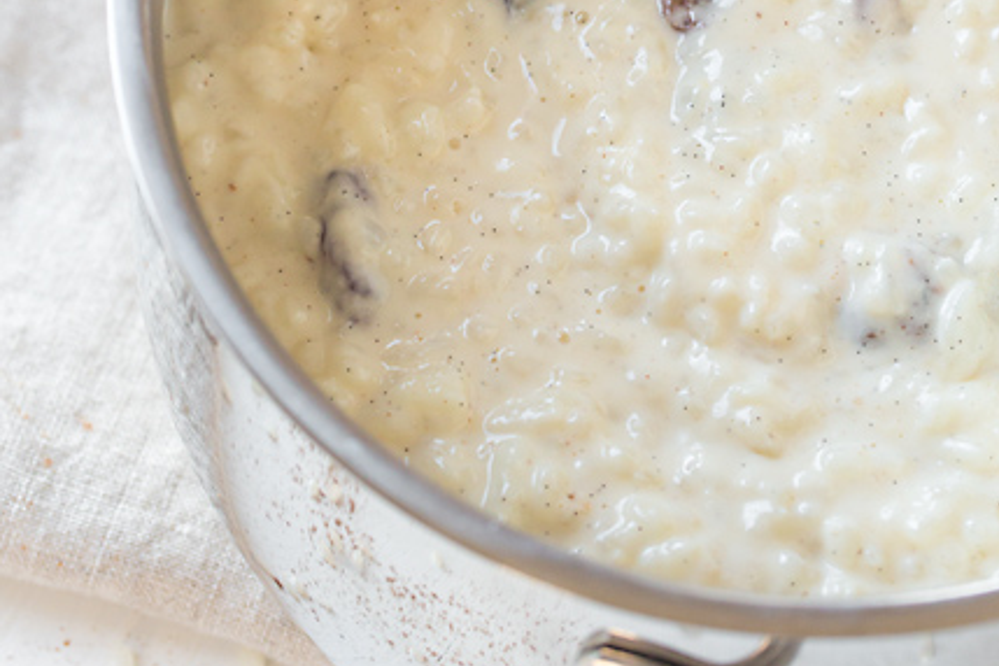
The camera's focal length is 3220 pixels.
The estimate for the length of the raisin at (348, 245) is eighteen millimetres.
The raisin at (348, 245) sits three hundred seventy-one millimetres from the camera.
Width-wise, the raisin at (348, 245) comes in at seven millimetres.
